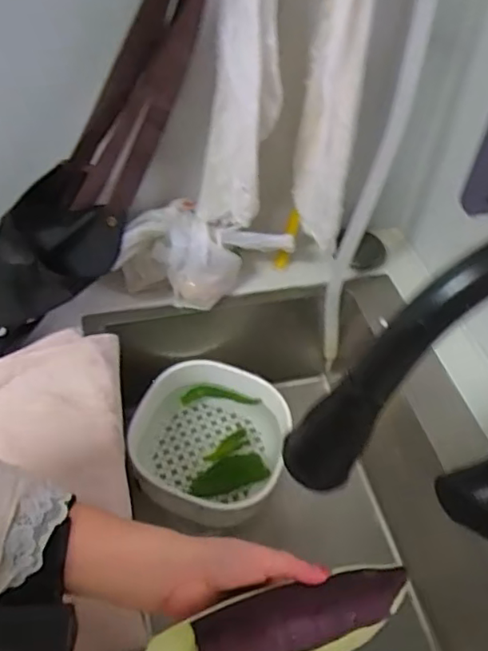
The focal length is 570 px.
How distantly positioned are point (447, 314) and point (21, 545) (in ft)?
0.957

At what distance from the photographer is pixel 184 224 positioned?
2.218ft

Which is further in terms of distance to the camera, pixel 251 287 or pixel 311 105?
pixel 251 287

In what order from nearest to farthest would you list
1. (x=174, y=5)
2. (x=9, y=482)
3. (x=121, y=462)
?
(x=9, y=482), (x=174, y=5), (x=121, y=462)

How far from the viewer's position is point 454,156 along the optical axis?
2.315ft

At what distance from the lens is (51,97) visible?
701 millimetres

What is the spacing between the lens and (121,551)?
404 millimetres

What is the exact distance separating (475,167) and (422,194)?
6.84 inches

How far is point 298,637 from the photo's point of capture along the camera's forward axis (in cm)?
40.5

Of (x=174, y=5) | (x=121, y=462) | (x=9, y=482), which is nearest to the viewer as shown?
(x=9, y=482)

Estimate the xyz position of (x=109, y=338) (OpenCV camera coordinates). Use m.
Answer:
(-0.160, 0.014, 0.682)

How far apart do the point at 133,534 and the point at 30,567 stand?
0.069 metres

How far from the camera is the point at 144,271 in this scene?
704mm

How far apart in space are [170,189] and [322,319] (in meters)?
0.280

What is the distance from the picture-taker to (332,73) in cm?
56.6

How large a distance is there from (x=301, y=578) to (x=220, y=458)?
0.352 meters

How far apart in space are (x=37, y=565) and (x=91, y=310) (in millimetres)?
390

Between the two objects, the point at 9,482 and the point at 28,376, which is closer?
the point at 9,482

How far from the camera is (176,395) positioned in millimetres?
826

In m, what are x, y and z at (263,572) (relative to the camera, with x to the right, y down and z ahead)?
(0.013, 0.172, 0.425)

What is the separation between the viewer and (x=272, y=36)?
1.675ft

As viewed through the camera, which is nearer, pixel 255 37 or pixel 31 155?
pixel 255 37

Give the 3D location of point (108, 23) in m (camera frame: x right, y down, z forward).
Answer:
(-0.143, -0.318, 0.569)
